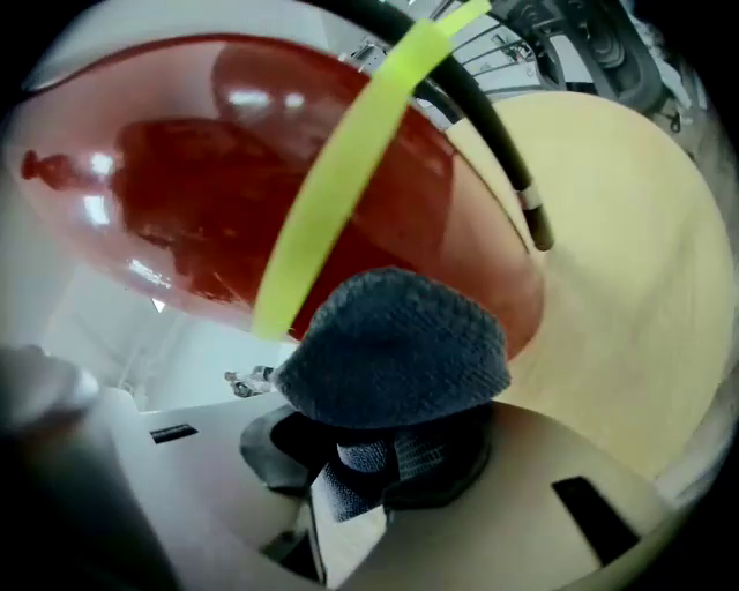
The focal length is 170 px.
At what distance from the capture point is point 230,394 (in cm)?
280.2

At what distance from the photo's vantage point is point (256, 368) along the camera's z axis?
139.37 inches

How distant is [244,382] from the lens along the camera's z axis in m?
3.147

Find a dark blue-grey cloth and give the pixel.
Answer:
[394,346]
